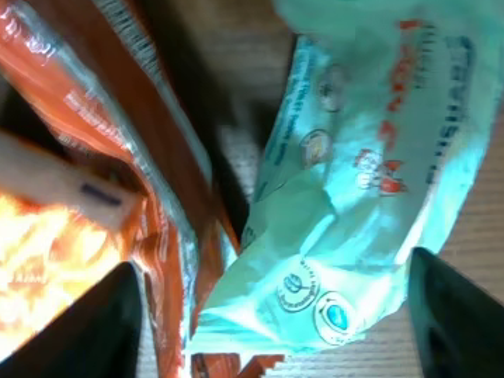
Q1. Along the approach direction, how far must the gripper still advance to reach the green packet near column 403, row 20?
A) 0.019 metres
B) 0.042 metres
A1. B

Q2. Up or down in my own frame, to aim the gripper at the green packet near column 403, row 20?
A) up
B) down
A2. A

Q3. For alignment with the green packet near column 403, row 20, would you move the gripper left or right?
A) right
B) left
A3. A

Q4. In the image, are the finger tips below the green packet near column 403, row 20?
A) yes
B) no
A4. A

